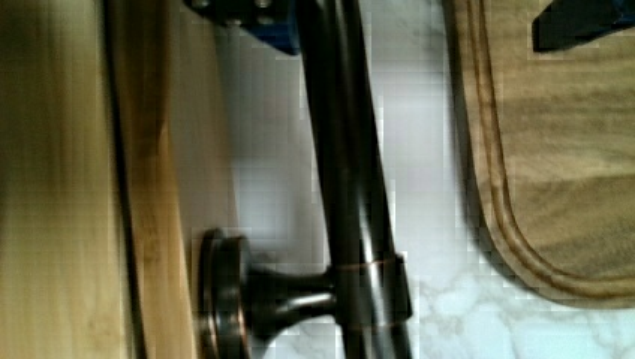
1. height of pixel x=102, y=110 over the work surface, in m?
0.132 m
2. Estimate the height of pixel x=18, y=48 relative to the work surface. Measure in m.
0.133 m
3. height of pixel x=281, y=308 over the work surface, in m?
0.090 m
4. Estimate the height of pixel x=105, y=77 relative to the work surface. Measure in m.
0.130 m
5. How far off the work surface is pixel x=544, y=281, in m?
0.016 m
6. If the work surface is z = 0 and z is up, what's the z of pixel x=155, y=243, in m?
0.123 m
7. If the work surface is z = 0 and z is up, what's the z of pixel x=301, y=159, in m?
0.000 m
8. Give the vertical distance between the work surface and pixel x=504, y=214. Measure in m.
0.015 m
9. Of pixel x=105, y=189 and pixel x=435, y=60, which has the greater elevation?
pixel x=105, y=189
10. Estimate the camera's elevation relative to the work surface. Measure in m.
0.234 m
